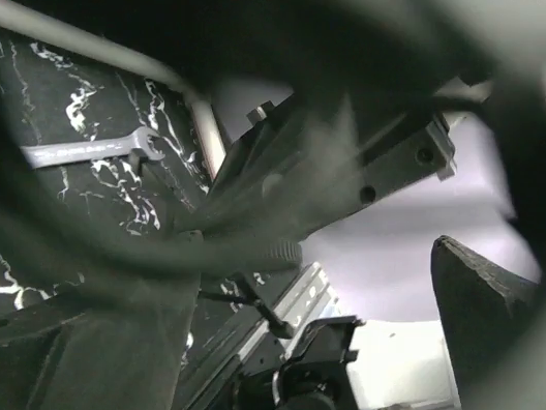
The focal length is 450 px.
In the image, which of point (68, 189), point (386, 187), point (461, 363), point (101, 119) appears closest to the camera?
point (461, 363)

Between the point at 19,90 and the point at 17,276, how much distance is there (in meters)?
0.173

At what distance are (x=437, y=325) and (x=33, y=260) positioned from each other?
337 mm

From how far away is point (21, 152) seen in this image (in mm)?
393

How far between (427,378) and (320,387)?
93mm

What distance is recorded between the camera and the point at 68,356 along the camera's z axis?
75 millimetres

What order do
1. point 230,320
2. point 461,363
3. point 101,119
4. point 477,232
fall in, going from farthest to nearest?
point 477,232, point 230,320, point 101,119, point 461,363

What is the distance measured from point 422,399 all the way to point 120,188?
34.6 cm

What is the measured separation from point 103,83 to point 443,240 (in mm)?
469

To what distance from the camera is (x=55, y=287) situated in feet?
1.225

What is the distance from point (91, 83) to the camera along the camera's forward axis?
19.48 inches

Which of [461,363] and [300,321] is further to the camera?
[300,321]

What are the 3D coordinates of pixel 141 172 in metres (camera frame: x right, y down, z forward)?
(-0.140, -0.036, 0.500)

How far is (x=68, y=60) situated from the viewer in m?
0.480

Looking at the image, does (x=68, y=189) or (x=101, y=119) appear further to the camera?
(x=101, y=119)

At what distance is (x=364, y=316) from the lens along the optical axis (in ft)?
2.380

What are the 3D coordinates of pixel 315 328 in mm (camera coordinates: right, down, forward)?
(43, 119, 433)

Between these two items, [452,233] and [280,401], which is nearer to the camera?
[280,401]

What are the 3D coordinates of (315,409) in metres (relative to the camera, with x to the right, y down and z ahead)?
(0.038, 0.178, 0.392)

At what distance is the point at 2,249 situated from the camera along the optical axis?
13.86 inches

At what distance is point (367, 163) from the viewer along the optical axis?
209mm

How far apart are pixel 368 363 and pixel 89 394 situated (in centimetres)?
33.0

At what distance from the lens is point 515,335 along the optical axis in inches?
3.16
